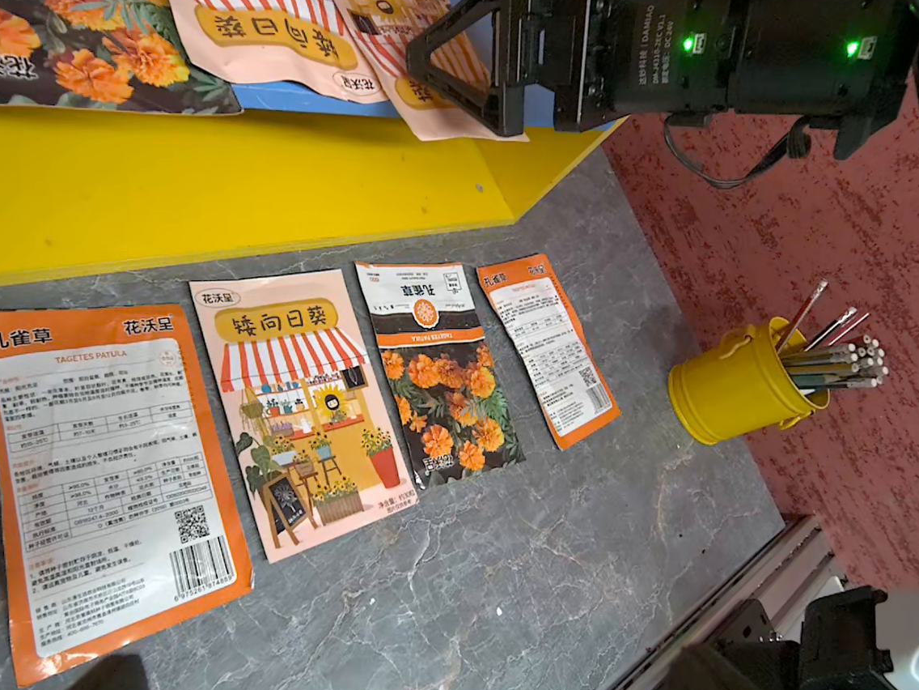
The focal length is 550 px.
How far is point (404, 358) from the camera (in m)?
0.425
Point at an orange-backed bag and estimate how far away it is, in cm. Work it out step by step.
Position in the image: (123, 534)
Opposite edges: (87, 310), (136, 639)
Span in pixels = sqrt((136 - 87)**2 + (639 - 310)**2) = 333 px
Real span ~ 16.8 cm
Distance from the camera = focal length * real span / span in pixels = 550 * 16.8 / 333 = 27.7 cm
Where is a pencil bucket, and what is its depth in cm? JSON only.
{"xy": [732, 389], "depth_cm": 55.5}
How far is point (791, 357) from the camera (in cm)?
51.7
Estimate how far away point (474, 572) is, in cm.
38.7
